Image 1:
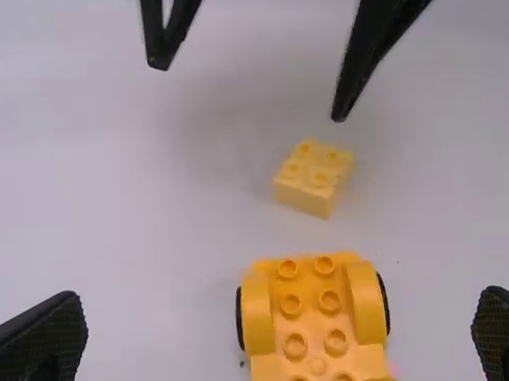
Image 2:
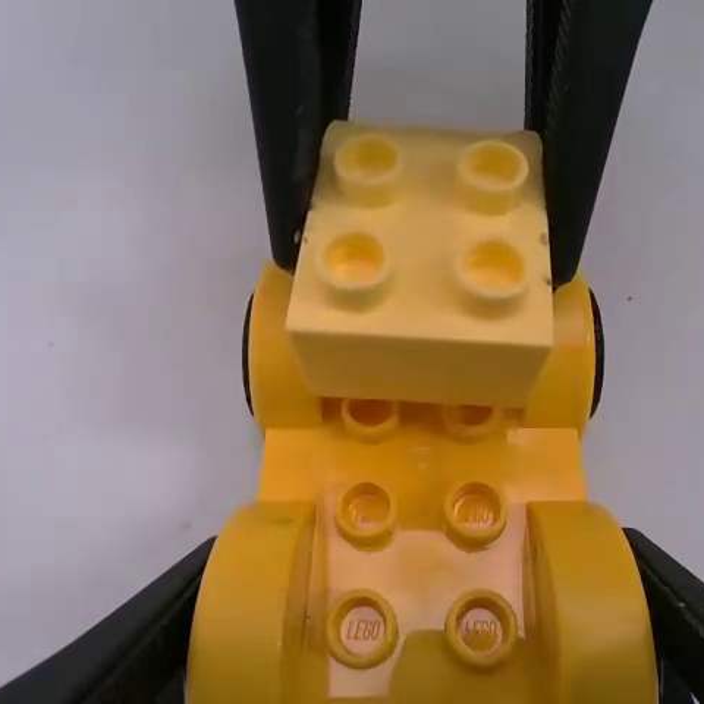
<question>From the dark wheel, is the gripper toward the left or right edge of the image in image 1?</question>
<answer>left</answer>
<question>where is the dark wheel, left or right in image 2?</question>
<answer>right</answer>
